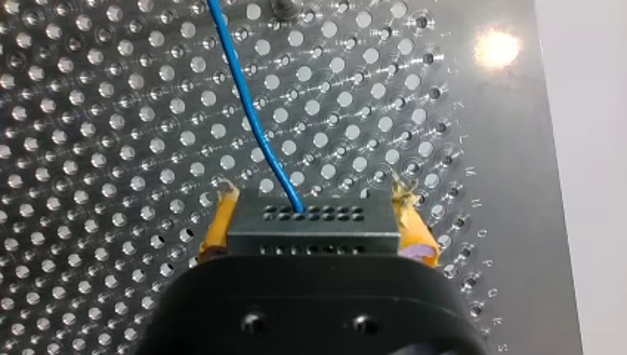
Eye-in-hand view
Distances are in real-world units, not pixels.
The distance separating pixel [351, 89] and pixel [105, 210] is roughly 17.8 cm.
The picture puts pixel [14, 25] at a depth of 27.2 cm.
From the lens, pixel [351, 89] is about 26.0 cm away.
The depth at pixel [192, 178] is 28.2 cm.
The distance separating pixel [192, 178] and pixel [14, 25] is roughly 14.3 cm.
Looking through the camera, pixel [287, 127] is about 26.9 cm away.
